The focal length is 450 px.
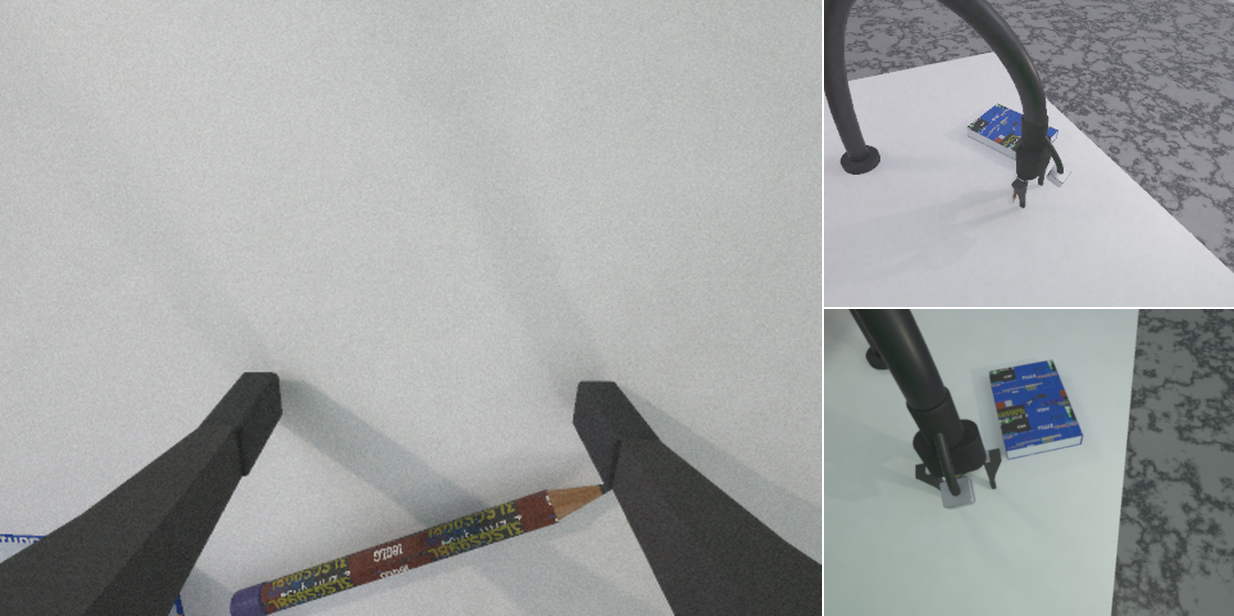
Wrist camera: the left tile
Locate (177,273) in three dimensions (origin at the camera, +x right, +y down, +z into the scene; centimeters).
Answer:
(-5.8, -0.9, 11.2)

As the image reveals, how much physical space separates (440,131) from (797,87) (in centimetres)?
7.3

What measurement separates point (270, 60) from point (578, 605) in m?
0.17

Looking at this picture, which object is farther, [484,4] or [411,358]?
[411,358]

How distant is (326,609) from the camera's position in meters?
0.14

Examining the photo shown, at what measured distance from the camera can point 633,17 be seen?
9.0 centimetres

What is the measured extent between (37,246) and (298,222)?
0.07m

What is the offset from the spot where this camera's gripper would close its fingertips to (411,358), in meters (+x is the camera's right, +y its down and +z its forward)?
(-0.004, -0.010, 0.001)

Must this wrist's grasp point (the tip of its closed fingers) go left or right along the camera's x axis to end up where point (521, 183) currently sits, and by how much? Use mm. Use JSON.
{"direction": "right", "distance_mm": 21}

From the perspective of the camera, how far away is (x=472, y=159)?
3.93 inches

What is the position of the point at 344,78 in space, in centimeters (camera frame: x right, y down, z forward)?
(-1.4, -4.9, 9.7)

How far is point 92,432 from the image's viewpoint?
127mm

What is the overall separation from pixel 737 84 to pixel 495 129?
0.05 metres

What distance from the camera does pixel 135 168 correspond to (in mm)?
105

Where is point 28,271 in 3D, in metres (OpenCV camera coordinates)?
(-0.097, -0.009, 0.114)

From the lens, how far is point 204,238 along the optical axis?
10.9 cm

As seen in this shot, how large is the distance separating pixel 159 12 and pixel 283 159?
38mm

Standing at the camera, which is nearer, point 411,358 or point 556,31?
point 556,31

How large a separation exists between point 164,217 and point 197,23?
4.3 cm

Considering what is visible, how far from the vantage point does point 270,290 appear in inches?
4.39

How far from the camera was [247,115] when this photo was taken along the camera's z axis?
0.328ft

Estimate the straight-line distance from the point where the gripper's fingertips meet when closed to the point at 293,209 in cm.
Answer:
5.6

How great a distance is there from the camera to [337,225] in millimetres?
106
